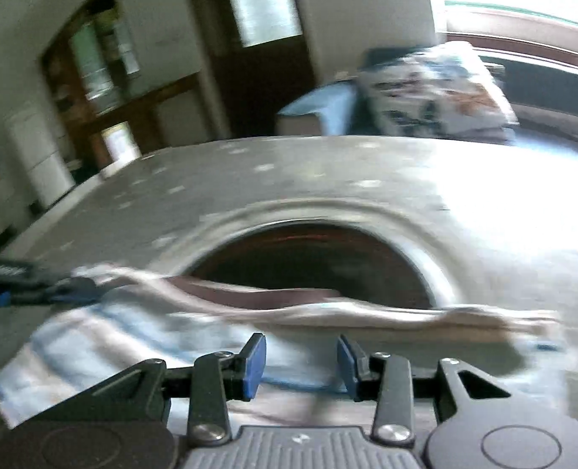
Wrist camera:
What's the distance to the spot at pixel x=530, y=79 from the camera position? about 107.0 cm
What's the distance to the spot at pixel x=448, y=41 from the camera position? about 153.9 cm
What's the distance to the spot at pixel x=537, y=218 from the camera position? about 22.6 cm
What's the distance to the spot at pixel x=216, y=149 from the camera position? about 55.9 cm
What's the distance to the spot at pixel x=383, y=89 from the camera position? about 125.6 cm
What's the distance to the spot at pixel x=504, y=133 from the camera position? about 106.5 cm
